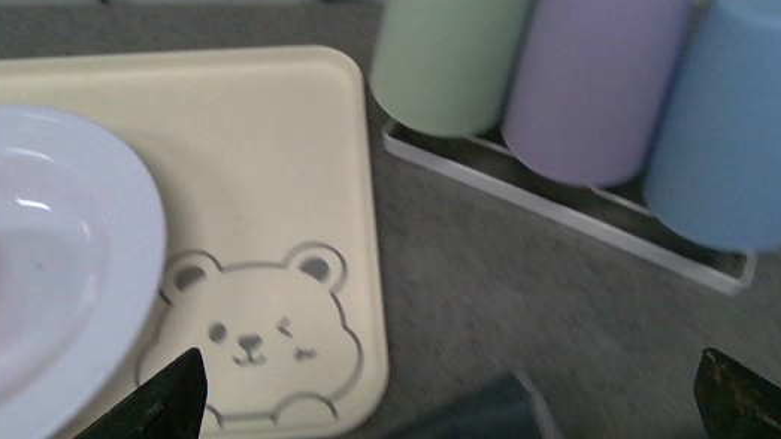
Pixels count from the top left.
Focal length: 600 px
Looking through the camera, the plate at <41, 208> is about 355 millimeters away.
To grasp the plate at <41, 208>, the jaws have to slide left.
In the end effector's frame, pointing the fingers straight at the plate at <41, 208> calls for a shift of 218 millimeters left and 96 millimeters down.
